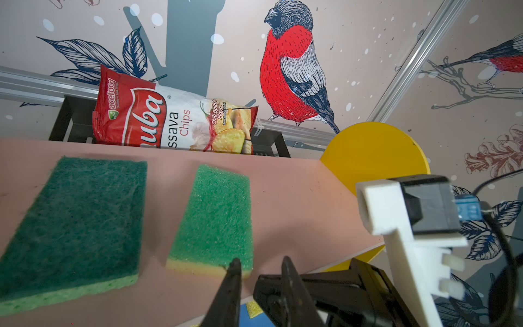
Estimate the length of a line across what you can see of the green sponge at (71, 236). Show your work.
Physical span ≈ 11.4 cm
Edges: (68, 299), (76, 158)
Span in pixels = √((76 - 68)² + (299 - 158)²) = 141 px
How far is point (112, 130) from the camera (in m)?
0.272
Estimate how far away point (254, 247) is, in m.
0.194
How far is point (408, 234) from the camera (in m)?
0.108
